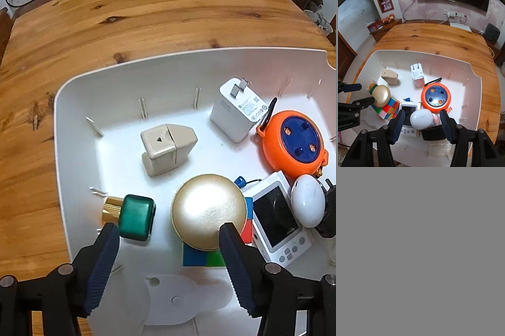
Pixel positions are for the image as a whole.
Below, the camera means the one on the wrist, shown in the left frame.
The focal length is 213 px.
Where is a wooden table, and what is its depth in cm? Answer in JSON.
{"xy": [132, 18], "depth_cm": 28.2}
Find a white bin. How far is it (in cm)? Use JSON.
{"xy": [63, 136], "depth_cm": 14.7}
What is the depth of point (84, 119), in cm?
19.0
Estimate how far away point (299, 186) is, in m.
0.168
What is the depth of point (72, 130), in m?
0.167
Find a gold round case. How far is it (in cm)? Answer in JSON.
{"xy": [208, 210], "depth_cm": 13.4}
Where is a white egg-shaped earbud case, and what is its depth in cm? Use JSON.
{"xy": [308, 200], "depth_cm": 16.0}
